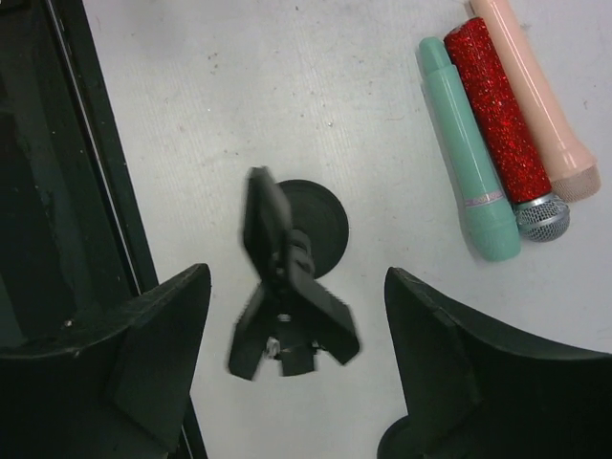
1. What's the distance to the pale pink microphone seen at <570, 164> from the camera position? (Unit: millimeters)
The camera is 360 millimeters from the pale pink microphone seen at <570, 164>.
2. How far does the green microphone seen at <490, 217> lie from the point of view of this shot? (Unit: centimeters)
It's roughly 36.9 centimeters from the lens.
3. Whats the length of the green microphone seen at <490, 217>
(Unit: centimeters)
Maybe 23.2 centimeters.
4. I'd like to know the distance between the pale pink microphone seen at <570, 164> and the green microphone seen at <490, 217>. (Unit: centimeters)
Close to 9.0 centimeters.
